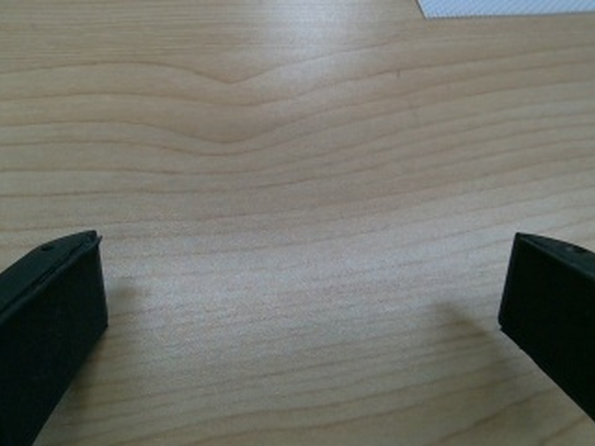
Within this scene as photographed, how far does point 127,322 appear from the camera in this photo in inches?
3.78

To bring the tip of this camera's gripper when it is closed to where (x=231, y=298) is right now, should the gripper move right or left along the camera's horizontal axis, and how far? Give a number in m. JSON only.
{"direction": "left", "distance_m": 0.017}

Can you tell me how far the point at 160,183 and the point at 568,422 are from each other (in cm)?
11.8

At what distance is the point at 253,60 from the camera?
0.459 ft

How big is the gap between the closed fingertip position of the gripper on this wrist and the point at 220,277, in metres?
0.024

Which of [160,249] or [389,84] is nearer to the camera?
[160,249]

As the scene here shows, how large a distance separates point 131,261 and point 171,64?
0.239 feet

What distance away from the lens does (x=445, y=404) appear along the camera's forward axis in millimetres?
96

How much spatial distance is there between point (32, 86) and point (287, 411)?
0.127 m

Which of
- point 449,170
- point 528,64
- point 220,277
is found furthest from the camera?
point 528,64

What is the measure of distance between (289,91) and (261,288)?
6.9 centimetres

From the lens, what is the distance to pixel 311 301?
10.3 centimetres

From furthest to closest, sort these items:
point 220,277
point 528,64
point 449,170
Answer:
1. point 528,64
2. point 449,170
3. point 220,277

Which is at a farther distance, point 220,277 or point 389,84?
point 389,84

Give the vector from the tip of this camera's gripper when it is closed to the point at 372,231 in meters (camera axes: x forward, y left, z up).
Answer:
(0.000, -0.020, 0.005)

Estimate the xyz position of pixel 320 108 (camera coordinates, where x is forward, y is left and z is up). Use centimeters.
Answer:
(13.3, -0.7, 3.7)

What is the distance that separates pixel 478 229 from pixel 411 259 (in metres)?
0.023

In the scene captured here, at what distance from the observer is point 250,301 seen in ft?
0.334

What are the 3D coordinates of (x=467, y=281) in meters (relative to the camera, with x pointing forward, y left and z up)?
(0.111, -0.045, -0.016)

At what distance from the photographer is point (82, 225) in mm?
106

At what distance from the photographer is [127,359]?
9.2 centimetres

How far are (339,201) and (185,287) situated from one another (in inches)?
1.94

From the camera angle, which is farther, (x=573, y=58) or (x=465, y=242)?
(x=573, y=58)

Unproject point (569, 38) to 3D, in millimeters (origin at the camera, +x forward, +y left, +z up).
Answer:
(159, -102, 70)

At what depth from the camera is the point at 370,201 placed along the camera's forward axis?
11.9 cm

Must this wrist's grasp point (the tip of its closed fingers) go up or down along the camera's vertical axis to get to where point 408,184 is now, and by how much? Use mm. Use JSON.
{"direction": "up", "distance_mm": 19}

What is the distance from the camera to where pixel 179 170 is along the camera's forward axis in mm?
117
